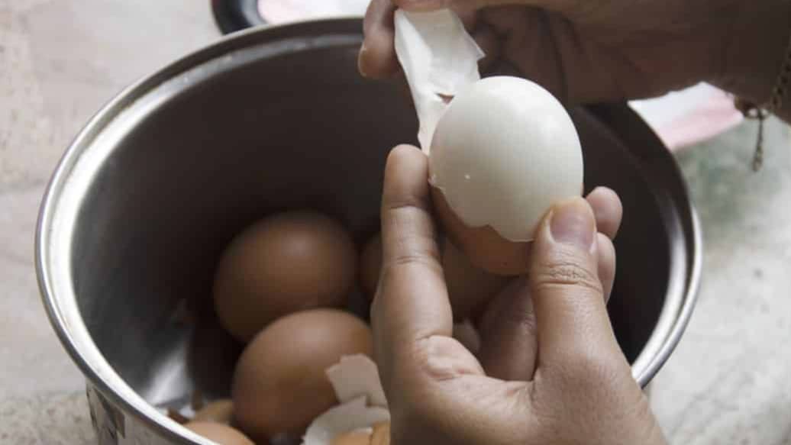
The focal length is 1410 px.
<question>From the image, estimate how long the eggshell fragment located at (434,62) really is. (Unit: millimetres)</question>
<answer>39 mm</answer>
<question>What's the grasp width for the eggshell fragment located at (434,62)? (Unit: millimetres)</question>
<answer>23 mm</answer>
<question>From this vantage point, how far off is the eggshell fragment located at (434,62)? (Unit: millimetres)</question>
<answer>393 mm</answer>
